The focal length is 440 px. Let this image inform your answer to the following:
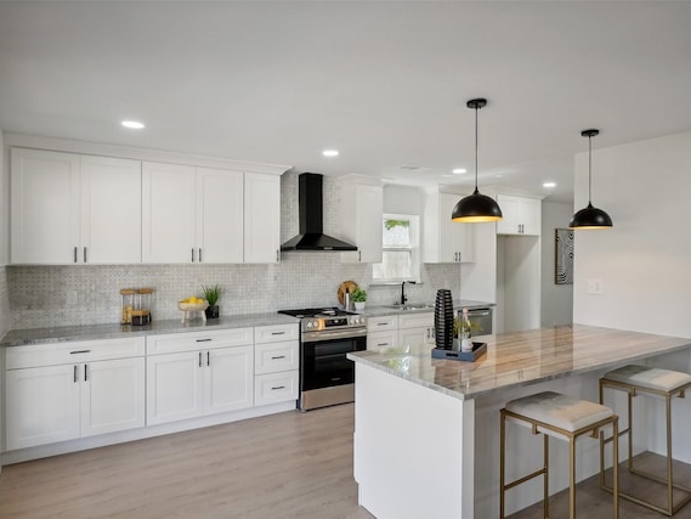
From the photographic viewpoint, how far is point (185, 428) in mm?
3925

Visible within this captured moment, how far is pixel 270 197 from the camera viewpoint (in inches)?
180

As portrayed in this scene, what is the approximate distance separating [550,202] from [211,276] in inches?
214

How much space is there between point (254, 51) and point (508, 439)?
2.44m

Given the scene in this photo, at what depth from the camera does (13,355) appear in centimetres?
321

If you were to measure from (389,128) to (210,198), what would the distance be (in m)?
1.95

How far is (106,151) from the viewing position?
3.75 m

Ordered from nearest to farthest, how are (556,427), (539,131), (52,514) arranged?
(556,427)
(52,514)
(539,131)

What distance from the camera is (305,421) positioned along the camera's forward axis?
4.12m

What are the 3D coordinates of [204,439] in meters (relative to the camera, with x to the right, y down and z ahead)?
(-1.18, 1.51, 3.73)

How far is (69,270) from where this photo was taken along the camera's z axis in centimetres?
392

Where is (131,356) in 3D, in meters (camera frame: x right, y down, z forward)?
(-1.74, 0.79, 3.62)

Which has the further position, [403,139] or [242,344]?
[242,344]

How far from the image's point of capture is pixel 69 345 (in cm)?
340

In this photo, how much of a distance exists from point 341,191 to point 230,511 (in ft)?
11.4

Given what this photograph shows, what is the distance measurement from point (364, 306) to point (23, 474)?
3469 mm

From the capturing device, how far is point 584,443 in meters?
2.97

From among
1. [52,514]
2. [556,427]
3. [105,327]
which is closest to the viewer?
[556,427]

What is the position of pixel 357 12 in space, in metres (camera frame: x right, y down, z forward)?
(0.05, -0.94, 1.67)

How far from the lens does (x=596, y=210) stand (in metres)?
3.24

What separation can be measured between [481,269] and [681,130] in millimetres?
3176

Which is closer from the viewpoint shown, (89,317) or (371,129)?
(371,129)
